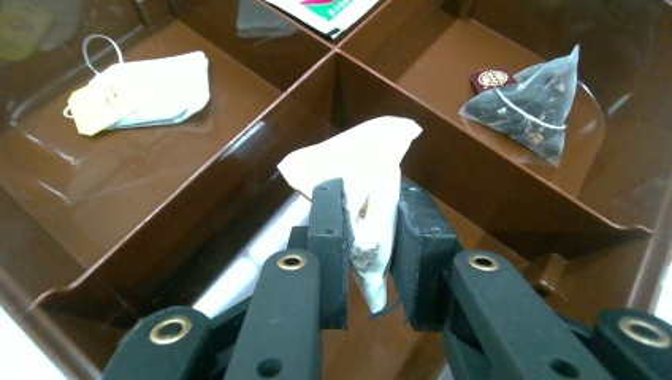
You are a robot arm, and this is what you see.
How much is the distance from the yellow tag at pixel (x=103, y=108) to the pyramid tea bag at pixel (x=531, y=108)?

~20.7 centimeters

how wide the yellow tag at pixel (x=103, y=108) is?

It's about 2.2 centimeters across.

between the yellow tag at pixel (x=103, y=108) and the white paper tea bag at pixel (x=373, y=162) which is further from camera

My answer is the yellow tag.

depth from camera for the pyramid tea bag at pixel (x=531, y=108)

Close to 16.7 centimeters.

